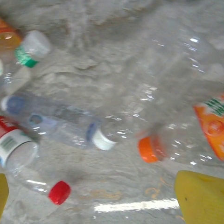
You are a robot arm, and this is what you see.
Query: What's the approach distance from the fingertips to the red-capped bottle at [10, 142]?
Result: 17.2 cm
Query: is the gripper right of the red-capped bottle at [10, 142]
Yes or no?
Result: yes
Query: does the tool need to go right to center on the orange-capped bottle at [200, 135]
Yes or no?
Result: yes
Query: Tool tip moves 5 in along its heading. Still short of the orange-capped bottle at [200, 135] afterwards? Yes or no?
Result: no
